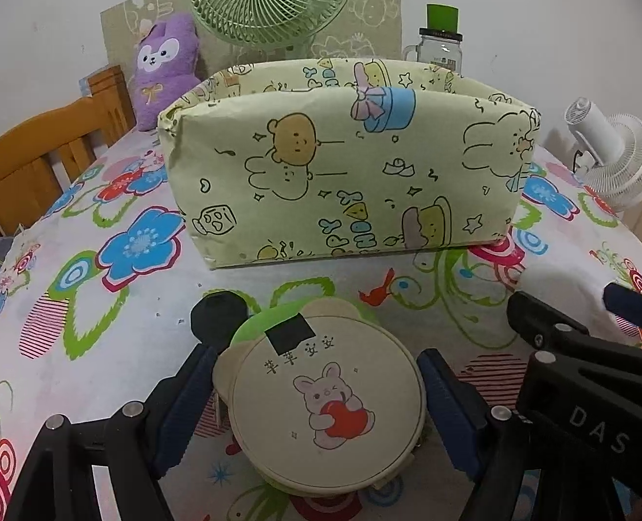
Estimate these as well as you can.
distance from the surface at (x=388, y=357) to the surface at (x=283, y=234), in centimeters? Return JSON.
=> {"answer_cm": 8.4}
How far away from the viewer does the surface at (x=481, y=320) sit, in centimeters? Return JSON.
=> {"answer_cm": 14.3}
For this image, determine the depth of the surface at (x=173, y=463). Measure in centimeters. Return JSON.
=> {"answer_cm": 6.3}
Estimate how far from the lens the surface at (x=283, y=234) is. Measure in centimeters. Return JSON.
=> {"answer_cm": 16.0}
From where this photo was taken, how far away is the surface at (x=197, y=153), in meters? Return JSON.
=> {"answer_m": 0.120}
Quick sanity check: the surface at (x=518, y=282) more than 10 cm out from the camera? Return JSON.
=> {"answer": true}
